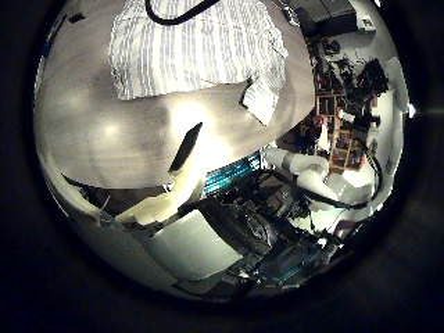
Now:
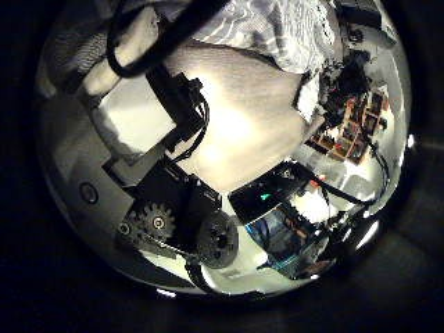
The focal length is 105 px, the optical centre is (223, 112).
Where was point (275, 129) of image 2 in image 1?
[226, 120]
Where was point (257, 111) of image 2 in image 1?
[206, 103]
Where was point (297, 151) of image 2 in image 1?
[271, 155]
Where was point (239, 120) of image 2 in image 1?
[193, 106]
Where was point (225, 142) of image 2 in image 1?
[184, 120]
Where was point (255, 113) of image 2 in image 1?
[205, 103]
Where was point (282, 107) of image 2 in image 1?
[229, 103]
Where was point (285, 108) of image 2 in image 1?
[232, 104]
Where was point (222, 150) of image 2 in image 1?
[182, 127]
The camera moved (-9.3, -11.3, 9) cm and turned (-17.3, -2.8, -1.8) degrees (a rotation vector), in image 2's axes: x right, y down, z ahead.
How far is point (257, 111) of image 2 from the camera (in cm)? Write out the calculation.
Same point in image 1: (206, 103)
Lens distortion: small
With the camera's turn undone = (206, 103) rotated by (17.3, 2.8, 1.8) degrees = (211, 69)
Shift in x = 211 - 257 = -46 px
Pixels from centre = 211 - 223 = -12 px
Depth = (focal length * move right - pixels from centre * move ahead) / shift = (105 * (-9.3) - (-12) * 9) / (-46) = (-976.5 - (-108)) / (-46) = -868.5 / (-46) = 18.9 cm
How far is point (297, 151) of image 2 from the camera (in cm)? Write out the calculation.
Same point in image 1: (271, 155)
Lens distortion: too large to triangulate
Depth by eye ~ 41.5 cm
